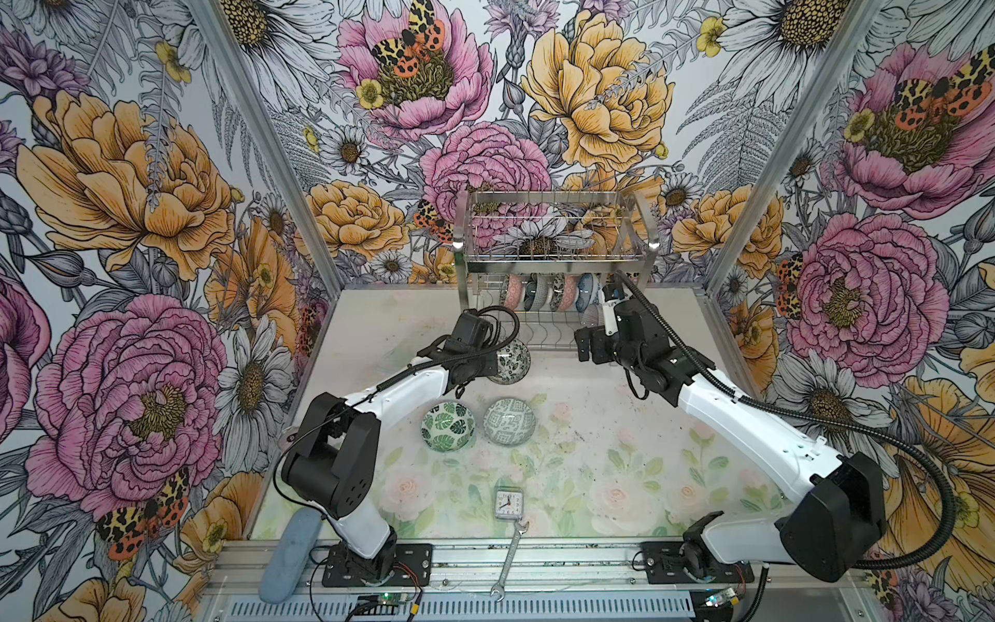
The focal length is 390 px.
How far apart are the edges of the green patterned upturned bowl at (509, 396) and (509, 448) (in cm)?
11.5
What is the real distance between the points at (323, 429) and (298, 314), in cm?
67.9
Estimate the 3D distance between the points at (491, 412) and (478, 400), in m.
0.072
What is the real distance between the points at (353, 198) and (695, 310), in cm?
102.8
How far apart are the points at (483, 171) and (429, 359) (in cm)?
55.3
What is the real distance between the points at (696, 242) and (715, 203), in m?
0.129
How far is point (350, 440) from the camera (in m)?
0.464
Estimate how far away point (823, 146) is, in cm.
84.6
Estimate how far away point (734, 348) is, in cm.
115.5
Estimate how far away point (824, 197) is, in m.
0.846
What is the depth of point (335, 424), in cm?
50.8
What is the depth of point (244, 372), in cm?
83.5
